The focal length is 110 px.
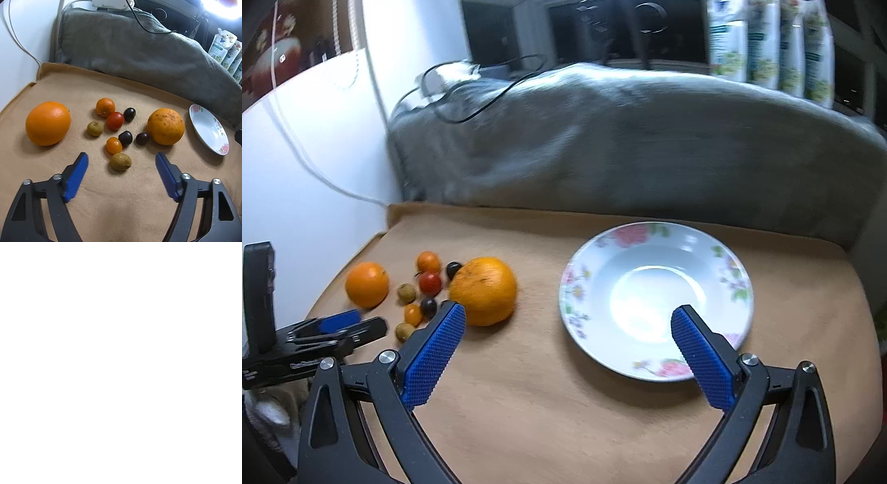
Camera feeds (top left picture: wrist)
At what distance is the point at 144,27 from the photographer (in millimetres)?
198

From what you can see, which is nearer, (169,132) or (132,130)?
(169,132)

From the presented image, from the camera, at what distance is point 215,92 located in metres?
0.280

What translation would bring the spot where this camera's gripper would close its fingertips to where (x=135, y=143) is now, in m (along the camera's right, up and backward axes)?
(0.023, -0.003, -0.068)

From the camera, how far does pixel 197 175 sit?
0.177 meters

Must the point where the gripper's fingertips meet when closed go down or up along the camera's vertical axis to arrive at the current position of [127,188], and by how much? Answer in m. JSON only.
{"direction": "down", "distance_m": 0.058}

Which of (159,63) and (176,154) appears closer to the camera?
(176,154)

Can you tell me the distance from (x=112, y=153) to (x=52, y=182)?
116 millimetres

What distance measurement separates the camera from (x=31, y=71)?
8.20 inches

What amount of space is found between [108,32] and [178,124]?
0.264 metres

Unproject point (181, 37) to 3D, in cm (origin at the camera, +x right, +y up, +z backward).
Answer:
(15.8, 22.1, -21.0)

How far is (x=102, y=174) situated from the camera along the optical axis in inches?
5.84

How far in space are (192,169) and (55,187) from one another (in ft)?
0.769

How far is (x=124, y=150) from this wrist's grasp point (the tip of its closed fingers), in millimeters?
56

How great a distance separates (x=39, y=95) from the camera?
211mm

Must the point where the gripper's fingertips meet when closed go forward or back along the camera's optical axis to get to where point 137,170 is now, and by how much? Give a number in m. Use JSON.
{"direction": "forward", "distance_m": 0.035}

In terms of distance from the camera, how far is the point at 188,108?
12.42 inches

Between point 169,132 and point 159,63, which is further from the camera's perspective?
point 159,63

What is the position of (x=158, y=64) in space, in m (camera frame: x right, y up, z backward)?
(0.096, 0.144, -0.254)

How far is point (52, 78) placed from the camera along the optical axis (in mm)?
258

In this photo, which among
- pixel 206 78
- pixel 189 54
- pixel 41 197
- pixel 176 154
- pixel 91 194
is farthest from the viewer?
pixel 206 78

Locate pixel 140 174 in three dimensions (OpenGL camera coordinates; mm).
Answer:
(30, -83, -161)

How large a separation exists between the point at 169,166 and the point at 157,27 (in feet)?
0.956

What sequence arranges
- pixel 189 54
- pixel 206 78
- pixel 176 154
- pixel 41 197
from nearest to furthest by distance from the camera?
pixel 41 197 < pixel 176 154 < pixel 189 54 < pixel 206 78

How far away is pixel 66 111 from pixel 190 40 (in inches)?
13.71

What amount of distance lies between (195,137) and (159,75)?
18.5 centimetres

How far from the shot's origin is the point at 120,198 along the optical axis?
0.129m
